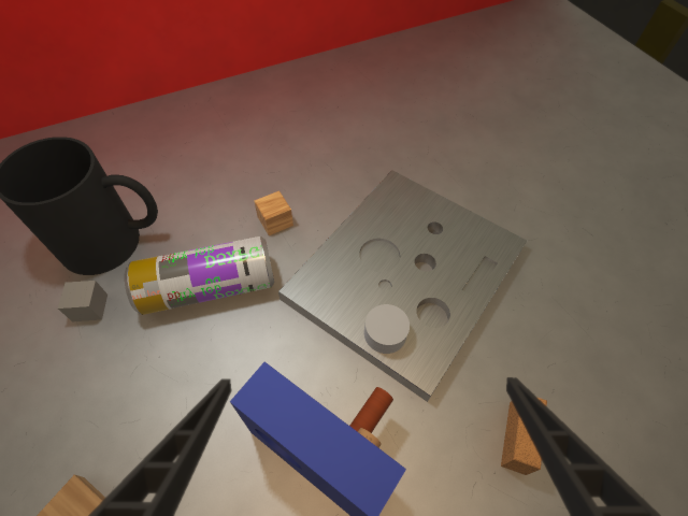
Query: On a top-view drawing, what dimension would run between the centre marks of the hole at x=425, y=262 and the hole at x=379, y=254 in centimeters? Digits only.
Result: 4.8
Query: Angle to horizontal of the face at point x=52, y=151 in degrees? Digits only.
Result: 90
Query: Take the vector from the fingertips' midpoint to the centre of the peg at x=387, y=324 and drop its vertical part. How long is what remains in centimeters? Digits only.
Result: 13.3
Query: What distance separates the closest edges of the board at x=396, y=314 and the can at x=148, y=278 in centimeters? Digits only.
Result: 0.9
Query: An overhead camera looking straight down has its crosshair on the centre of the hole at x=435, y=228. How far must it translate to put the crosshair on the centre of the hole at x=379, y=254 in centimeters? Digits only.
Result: 7.3
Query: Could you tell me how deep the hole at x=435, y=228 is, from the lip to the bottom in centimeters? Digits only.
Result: 1.5
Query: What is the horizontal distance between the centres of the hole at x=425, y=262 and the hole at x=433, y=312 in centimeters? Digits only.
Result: 5.8
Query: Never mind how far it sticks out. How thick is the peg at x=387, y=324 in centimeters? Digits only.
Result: 4.1
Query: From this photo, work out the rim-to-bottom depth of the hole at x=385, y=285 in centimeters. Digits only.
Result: 0.3
